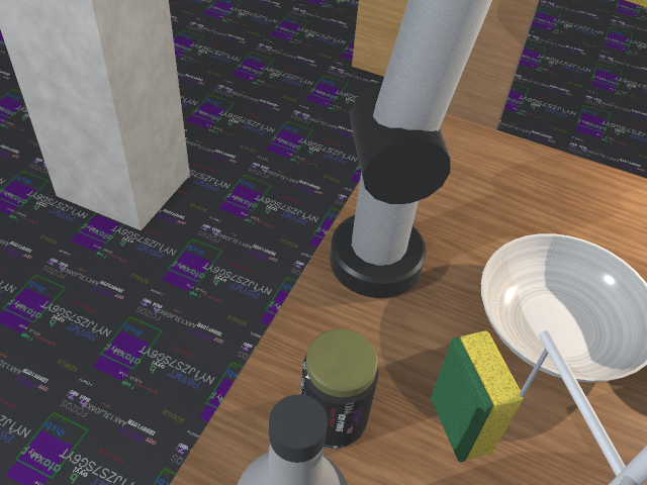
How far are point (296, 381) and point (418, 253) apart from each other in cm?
20.5

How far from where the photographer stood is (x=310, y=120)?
93.16 inches

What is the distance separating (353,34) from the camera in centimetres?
273.8

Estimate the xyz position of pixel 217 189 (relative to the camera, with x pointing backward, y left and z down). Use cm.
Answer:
(-211.9, 33.0, -16.6)

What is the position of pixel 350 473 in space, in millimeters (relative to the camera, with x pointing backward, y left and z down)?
(-641, -25, 218)

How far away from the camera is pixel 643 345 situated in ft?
2.357

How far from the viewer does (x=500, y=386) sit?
0.458 meters

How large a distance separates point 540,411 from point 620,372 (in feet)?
0.298

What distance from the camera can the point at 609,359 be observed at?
72.8cm

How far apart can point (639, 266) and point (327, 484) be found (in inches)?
23.25

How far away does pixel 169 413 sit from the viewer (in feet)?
5.306

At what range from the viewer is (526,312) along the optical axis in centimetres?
77.2

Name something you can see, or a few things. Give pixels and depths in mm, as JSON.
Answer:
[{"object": "bowl", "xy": [568, 305], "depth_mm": 782}, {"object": "sponge", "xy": [474, 395], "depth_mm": 462}, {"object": "jar", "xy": [342, 382], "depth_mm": 574}]

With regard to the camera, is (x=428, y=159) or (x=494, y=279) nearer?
(x=428, y=159)

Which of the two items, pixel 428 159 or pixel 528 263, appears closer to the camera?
pixel 428 159

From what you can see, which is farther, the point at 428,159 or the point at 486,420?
the point at 428,159

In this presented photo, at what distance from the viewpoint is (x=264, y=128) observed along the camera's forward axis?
2.323 metres

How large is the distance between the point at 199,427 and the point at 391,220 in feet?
3.492
